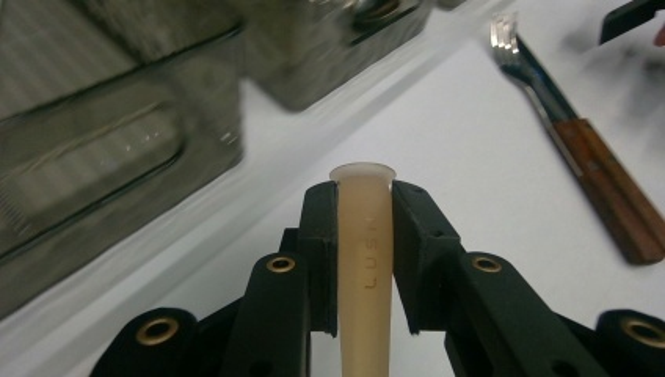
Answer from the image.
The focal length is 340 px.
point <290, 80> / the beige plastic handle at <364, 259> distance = 0.124 meters.
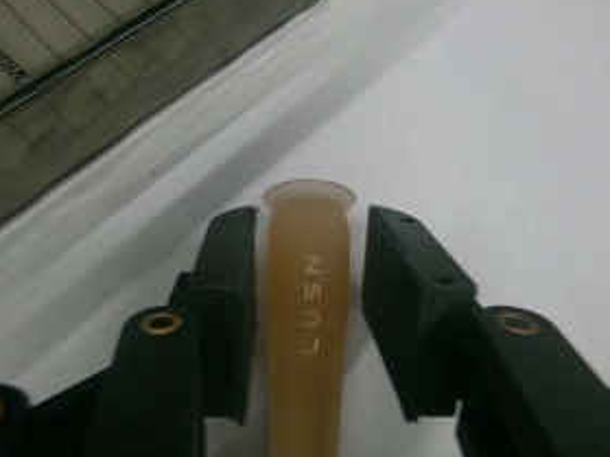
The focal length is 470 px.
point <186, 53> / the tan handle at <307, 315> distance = 0.072 meters.
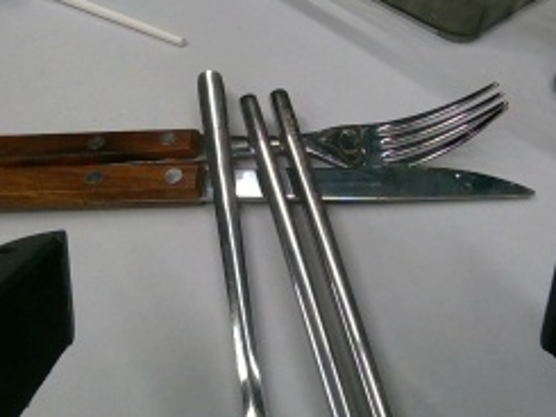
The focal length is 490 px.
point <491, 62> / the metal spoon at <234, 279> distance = 0.144 meters.
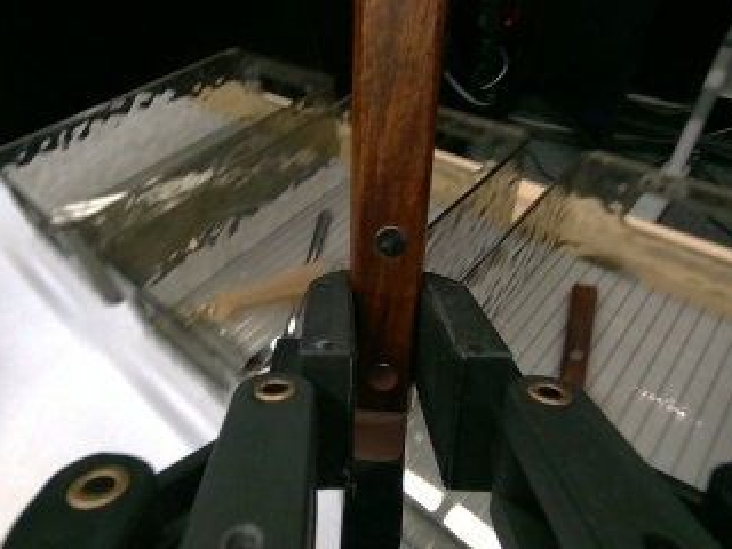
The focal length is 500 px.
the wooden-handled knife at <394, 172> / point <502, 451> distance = 0.044 meters.
